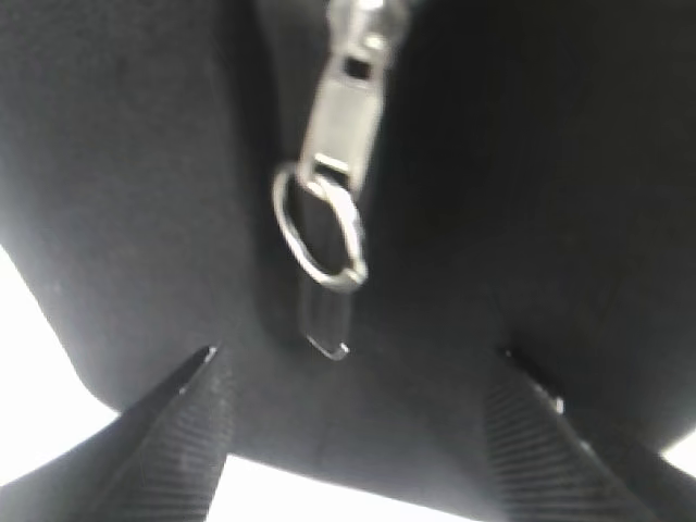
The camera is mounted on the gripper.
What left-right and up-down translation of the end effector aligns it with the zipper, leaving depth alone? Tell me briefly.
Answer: That's 0.5 cm to the left and 4.8 cm up.
